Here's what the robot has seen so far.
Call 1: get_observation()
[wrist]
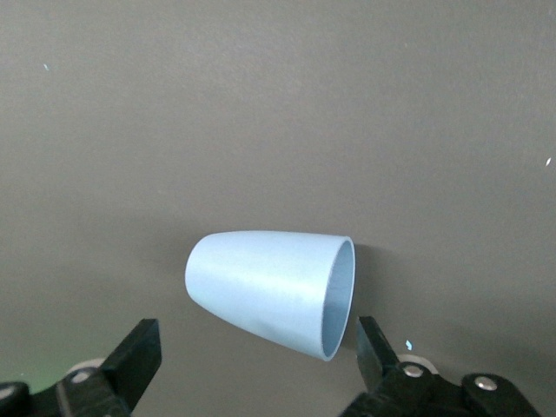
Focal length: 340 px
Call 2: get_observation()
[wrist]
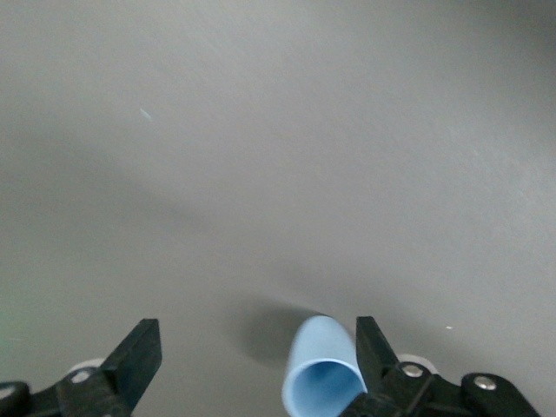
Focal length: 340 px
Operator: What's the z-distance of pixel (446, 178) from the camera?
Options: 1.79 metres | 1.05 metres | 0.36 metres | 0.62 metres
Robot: 0.36 metres
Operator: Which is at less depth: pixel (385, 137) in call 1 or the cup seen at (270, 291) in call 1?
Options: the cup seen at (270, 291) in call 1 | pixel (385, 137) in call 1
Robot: the cup seen at (270, 291) in call 1
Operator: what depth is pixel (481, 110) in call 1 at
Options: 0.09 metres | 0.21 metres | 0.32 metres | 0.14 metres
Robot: 0.21 metres
